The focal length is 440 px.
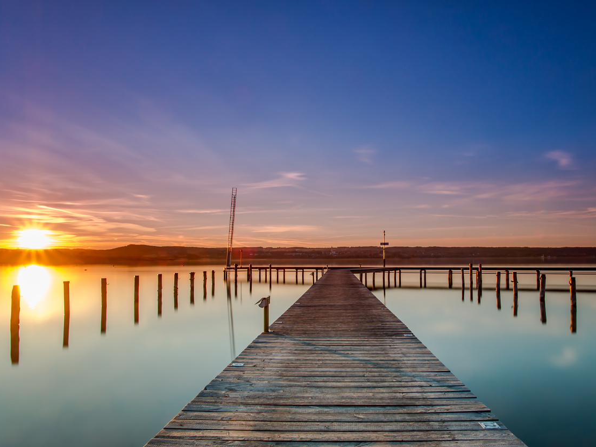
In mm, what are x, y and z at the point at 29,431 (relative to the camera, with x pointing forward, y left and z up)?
(9427, 5191, -4072)

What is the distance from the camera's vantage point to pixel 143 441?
8735mm

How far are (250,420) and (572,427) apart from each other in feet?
22.2

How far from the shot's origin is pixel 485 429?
4397 millimetres

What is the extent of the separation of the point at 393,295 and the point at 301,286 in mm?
10359

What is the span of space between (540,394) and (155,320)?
17.7 meters

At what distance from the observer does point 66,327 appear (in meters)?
18.7

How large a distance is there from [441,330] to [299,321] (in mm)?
8766

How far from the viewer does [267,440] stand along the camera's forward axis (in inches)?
172

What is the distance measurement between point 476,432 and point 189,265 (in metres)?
81.6

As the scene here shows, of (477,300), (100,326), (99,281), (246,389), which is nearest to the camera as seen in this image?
(246,389)

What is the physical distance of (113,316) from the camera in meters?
24.3

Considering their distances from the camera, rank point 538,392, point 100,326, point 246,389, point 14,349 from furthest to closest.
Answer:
point 100,326 > point 14,349 > point 538,392 > point 246,389

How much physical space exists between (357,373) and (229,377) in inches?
74.6

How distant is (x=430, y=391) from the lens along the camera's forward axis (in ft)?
18.6

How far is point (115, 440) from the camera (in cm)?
880

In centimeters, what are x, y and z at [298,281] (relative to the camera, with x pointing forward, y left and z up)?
(4615, -32, -612)

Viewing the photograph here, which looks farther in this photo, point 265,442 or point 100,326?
point 100,326

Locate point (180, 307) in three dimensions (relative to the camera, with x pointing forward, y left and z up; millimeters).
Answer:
(27273, 6833, -5017)

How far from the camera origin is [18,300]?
15.7 metres

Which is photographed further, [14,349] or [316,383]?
[14,349]

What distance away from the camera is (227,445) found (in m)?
4.31
